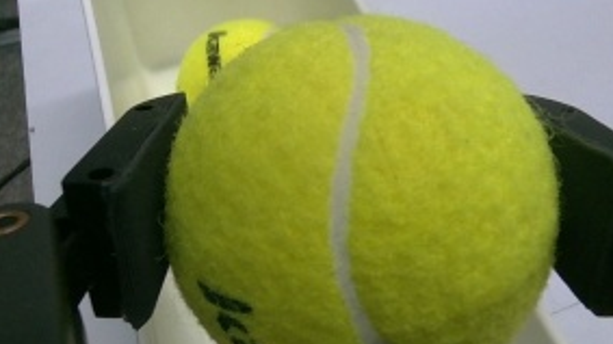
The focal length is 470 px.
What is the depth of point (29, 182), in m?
0.981
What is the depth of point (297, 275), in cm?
6.6
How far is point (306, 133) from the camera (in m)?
0.067
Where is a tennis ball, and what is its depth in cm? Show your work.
Location: (232, 35)
Opposite edges: (178, 84), (252, 20)
Size in pixels = sqrt((252 - 178)**2 + (84 - 20)**2) = 98 px
Actual size ~ 4.3 cm
Depth = focal length * actual size / size in pixels = 470 * 4.3 / 98 = 20.6 cm
